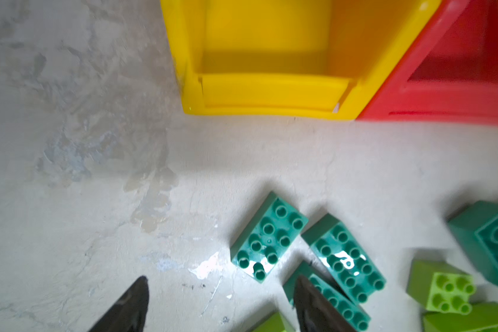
Q: Can you tell me whether the lime brick at column 442, row 287 or the small teal brick at column 351, row 312 is farther from the gripper's fingertips?
A: the lime brick
Q: On which side of the gripper's jaws does the dark teal lego at column 276, row 224 appear in the photo, left or right?
A: right
Q: Measured from the lime brick at column 442, row 287, is the dark teal lego at column 276, row 224 up or down in the camera frame?
A: up
